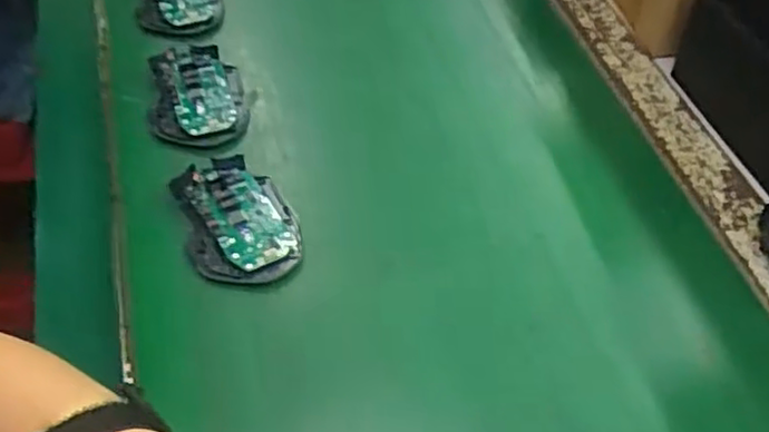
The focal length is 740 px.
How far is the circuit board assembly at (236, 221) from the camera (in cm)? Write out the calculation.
Endpoints: (187, 242), (303, 242)
True size ≈ 8.2 cm
Size in the image = 303 − 187 = 116 px
Depth = focal length × true size ÷ size in the image = 740 × 8.2 ÷ 116 = 52.3 cm
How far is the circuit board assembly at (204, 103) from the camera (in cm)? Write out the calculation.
Endpoints: (199, 45), (200, 149)
True size ≈ 8.5 cm
Size in the image = √((200 − 199)² + (149 − 45)²) = 104 px
Depth = focal length × true size ÷ size in the image = 740 × 8.5 ÷ 104 = 60.5 cm
